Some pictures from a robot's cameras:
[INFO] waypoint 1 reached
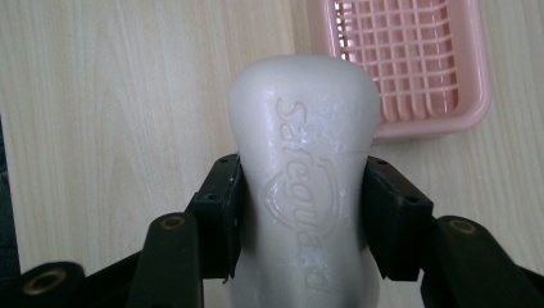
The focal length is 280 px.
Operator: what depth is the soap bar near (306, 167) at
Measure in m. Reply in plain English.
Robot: Measured from the camera, the soap bar near (306, 167) is 0.072 m away.
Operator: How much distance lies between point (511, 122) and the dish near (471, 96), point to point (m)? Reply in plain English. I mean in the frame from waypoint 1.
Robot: The distance from point (511, 122) to the dish near (471, 96) is 0.056 m.
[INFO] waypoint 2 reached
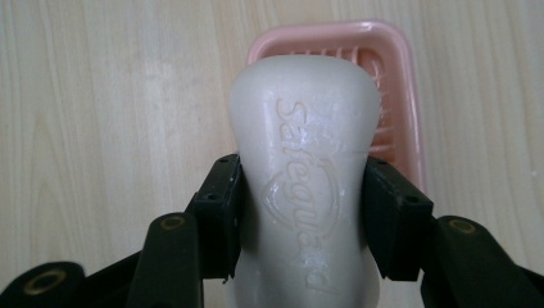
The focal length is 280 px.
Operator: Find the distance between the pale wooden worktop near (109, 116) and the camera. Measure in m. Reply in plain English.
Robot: Measured from the camera, the pale wooden worktop near (109, 116) is 0.175 m away.
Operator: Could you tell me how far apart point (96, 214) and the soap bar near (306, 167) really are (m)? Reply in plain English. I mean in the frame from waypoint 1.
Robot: From point (96, 214) to the soap bar near (306, 167) it is 0.159 m.
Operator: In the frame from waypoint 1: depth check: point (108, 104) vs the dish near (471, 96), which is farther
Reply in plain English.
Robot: Given point (108, 104) and the dish near (471, 96), the farther one from the lens is point (108, 104).
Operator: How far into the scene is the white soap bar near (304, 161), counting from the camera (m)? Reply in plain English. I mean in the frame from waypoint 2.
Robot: Relative to the camera, the white soap bar near (304, 161) sits at a depth of 0.074 m.
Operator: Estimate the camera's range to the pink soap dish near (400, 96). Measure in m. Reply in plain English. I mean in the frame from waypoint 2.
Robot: The pink soap dish near (400, 96) is at a depth of 0.143 m.
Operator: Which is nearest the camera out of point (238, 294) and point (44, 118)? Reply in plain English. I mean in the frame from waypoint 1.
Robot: Measured from the camera, the closer of point (238, 294) and point (44, 118) is point (238, 294).
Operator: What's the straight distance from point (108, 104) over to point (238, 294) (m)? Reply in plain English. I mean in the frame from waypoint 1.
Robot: Going straight from point (108, 104) to point (238, 294) covers 0.152 m.
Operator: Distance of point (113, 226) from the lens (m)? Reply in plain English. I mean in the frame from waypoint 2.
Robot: The camera sees point (113, 226) at a depth of 0.171 m.
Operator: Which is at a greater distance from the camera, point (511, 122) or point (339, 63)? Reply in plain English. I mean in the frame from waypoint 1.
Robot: Comparing point (339, 63) and point (511, 122), the more distant object is point (511, 122).
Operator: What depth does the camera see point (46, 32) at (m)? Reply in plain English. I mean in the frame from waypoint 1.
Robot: The z-distance from the camera to point (46, 32) is 0.179 m.
